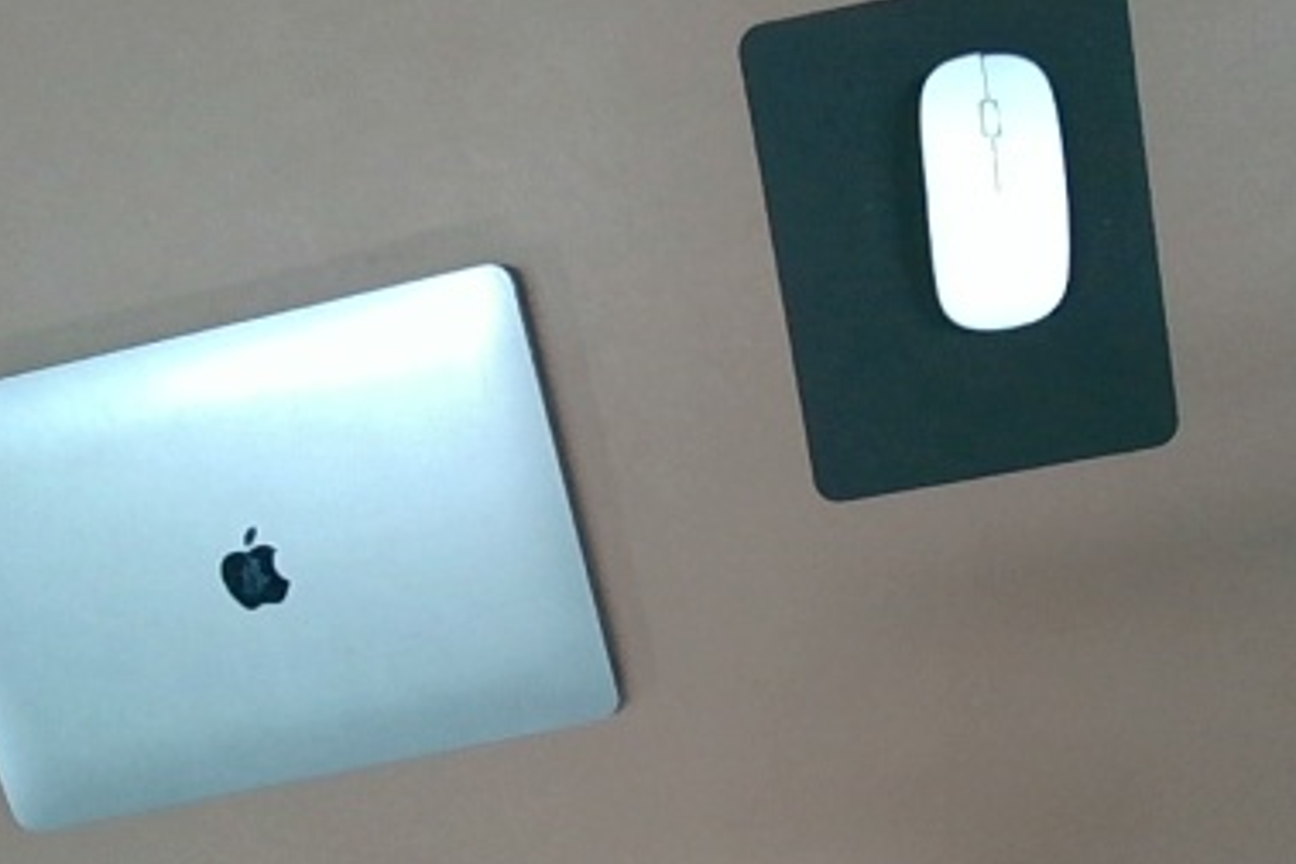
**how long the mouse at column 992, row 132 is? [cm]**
About 11.4 cm, I think.

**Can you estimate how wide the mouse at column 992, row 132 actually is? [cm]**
About 5.7 cm across.

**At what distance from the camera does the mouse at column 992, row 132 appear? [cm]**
Roughly 54.8 cm.

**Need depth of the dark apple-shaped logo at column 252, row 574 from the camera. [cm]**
Roughly 61.3 cm.

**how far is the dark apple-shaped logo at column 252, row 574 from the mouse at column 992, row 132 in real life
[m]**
Close to 0.384 m.

